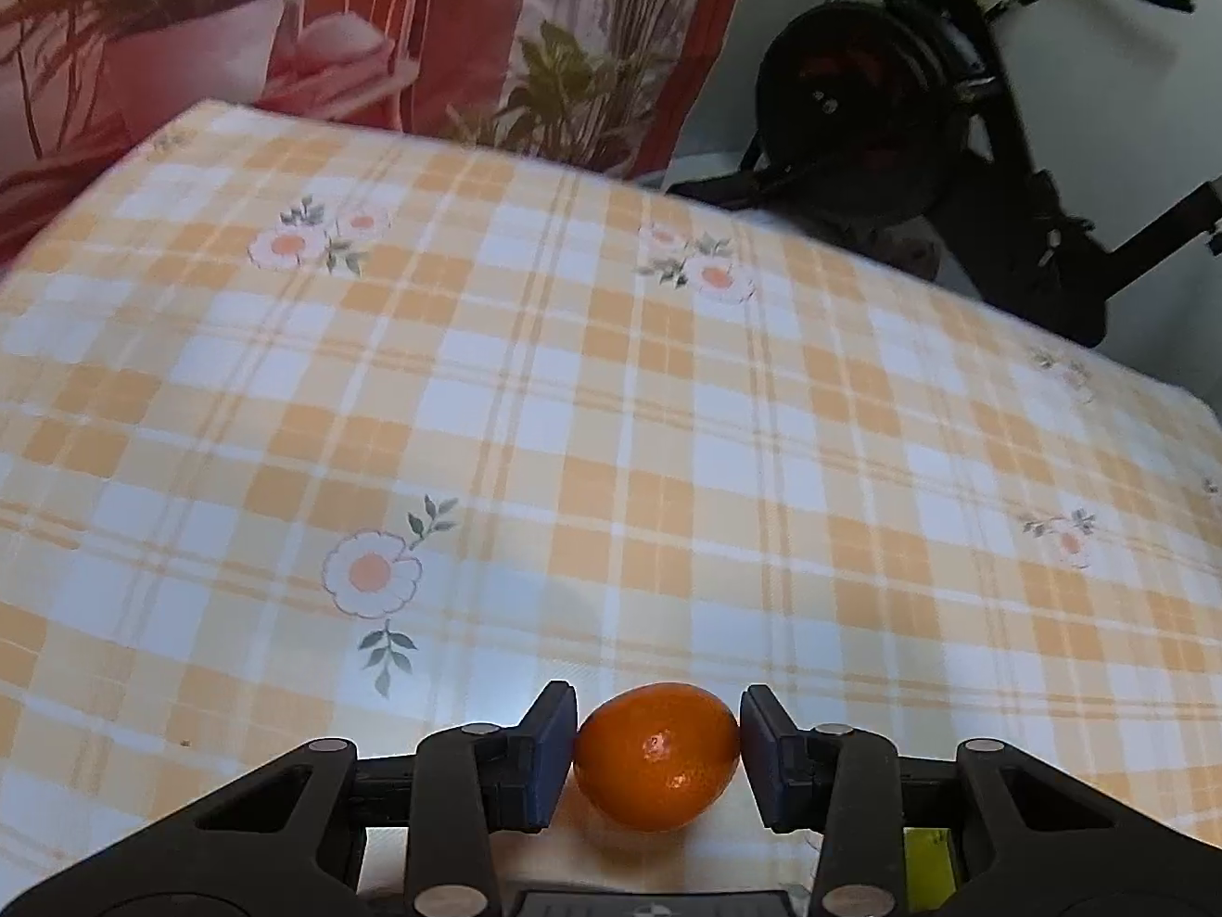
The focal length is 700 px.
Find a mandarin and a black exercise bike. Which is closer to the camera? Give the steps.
Mandarin: pixel (656, 755), depth ≈ 14.5 cm
Black exercise bike: pixel (872, 97), depth ≈ 103.4 cm
Compare the depths: 14.5 < 103.4
Answer: mandarin
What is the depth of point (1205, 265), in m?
0.93
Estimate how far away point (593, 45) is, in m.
0.62
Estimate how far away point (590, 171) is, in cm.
79.2
